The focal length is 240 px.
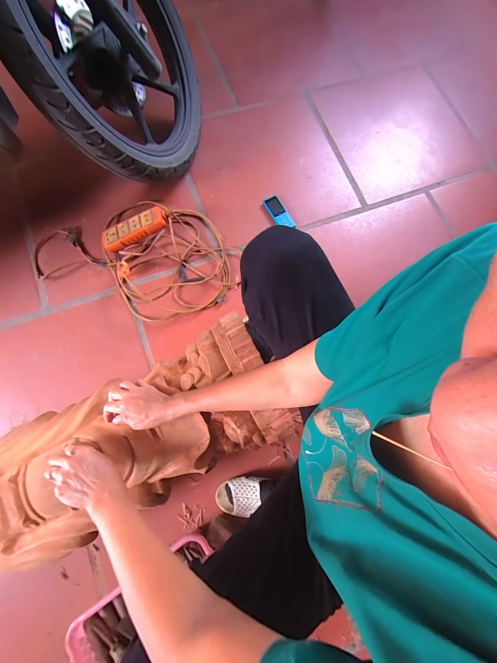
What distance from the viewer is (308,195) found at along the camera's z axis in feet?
2.69

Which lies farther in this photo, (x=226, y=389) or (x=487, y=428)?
(x=226, y=389)

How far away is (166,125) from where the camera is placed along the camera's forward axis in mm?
756

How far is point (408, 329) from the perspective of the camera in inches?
8.28

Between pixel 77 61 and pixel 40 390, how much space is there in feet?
2.50

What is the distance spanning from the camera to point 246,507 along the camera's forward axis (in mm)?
586

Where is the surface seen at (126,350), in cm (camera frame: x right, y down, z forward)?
(-33.6, 5.3, 67.3)

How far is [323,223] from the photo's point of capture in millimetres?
801

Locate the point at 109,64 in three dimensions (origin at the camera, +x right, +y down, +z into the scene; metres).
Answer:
(-0.312, -0.598, 0.548)

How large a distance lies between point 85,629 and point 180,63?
136.6cm

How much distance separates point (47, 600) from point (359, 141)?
1589 millimetres

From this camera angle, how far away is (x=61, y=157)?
686 mm

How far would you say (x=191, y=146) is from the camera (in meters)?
0.74

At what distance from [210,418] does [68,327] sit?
0.50m

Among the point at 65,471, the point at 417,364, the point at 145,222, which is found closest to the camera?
the point at 417,364

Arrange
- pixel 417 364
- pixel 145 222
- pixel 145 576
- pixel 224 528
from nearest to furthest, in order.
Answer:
pixel 417 364, pixel 145 576, pixel 224 528, pixel 145 222

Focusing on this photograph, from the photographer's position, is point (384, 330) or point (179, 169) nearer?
point (384, 330)

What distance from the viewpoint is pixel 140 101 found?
2.266 feet

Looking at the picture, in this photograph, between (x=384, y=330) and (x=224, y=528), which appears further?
(x=224, y=528)

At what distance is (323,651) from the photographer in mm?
180

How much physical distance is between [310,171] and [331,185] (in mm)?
87

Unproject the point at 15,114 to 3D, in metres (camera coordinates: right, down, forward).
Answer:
(-0.563, -0.525, 0.592)

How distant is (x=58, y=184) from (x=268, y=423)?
2.985 ft
